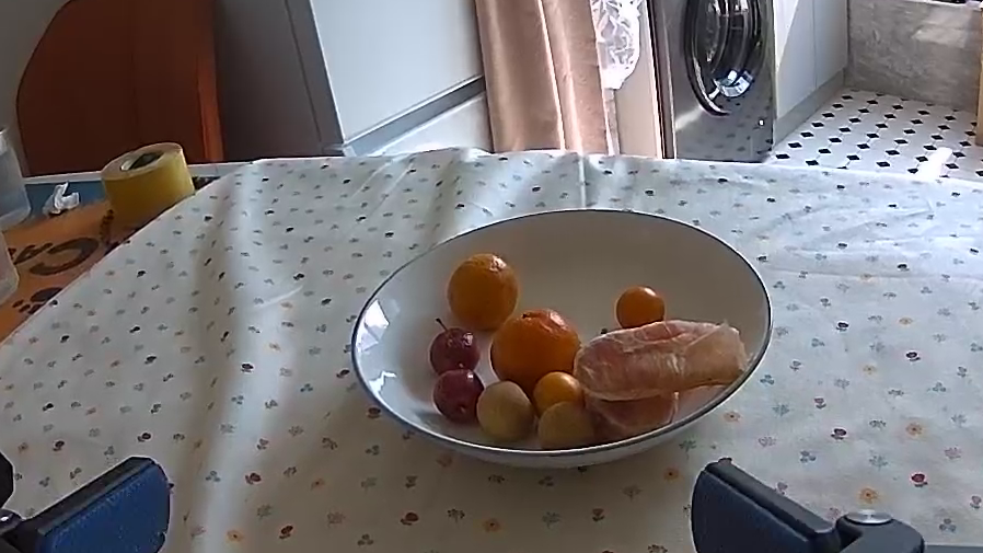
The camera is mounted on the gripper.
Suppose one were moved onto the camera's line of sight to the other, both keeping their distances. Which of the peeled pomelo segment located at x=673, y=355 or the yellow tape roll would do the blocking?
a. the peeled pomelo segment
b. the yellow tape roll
a.

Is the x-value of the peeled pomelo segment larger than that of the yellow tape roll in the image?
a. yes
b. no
a.

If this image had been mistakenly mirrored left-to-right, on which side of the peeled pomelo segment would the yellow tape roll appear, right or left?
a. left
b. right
b.

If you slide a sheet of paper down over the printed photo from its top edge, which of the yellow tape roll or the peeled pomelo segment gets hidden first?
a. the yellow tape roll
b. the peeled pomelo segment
a.

